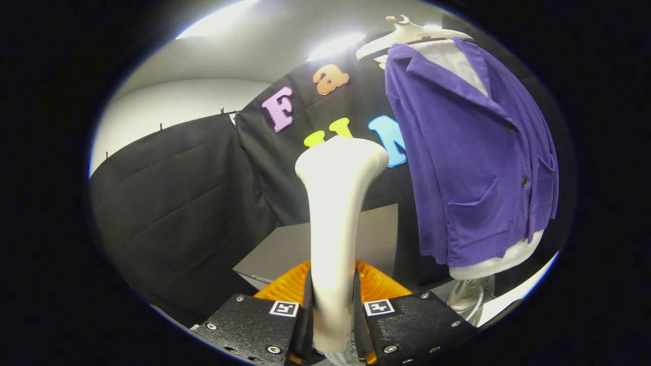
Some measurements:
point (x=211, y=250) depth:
716 millimeters.
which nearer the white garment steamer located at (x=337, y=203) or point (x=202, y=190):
The white garment steamer located at (x=337, y=203).
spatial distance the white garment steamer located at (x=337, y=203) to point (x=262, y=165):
1025 millimeters.
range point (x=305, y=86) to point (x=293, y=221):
1004 millimeters.
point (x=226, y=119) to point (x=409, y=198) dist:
1401 millimeters.
